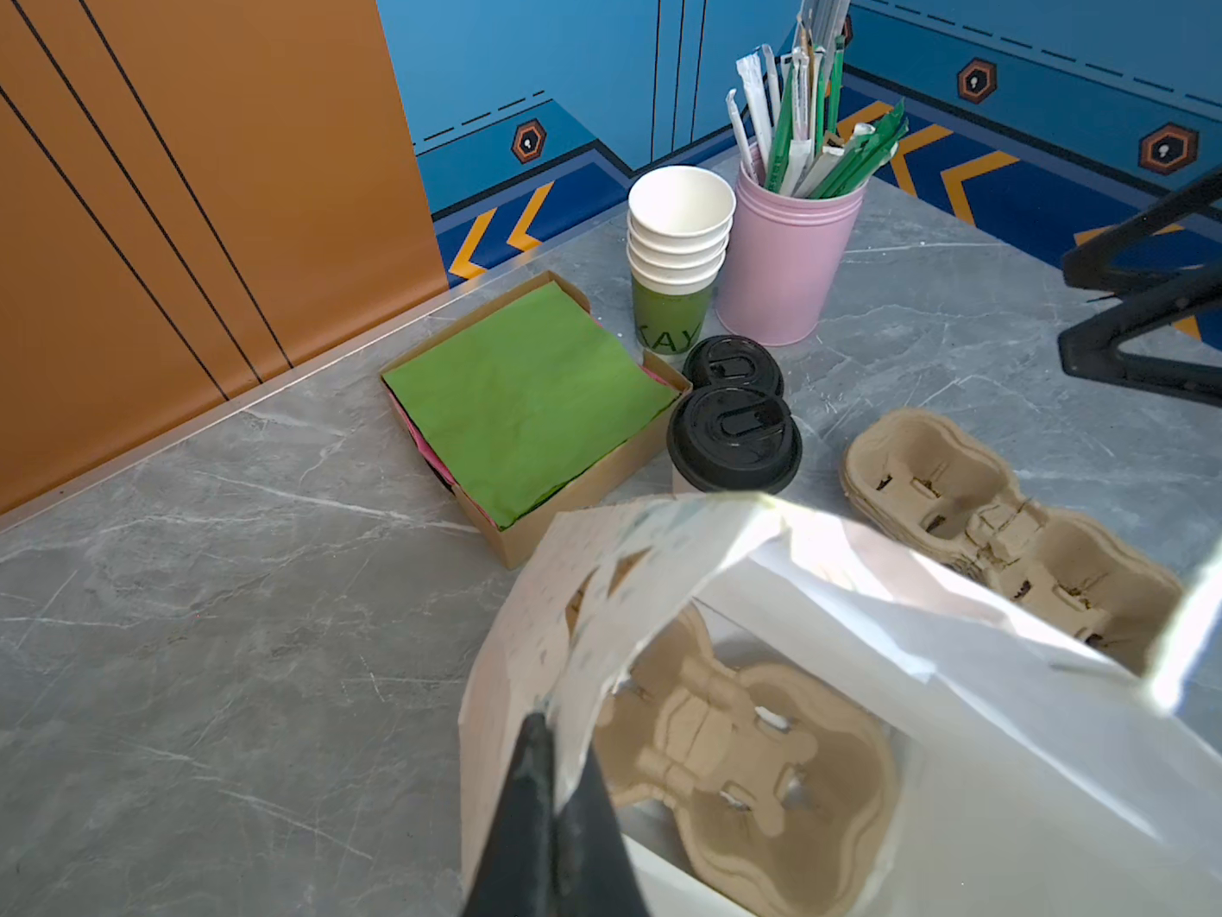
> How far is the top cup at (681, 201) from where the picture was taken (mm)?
The camera is 487 millimeters from the top cup at (681, 201).
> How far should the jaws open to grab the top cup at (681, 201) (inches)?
3.5 inches, roughly.
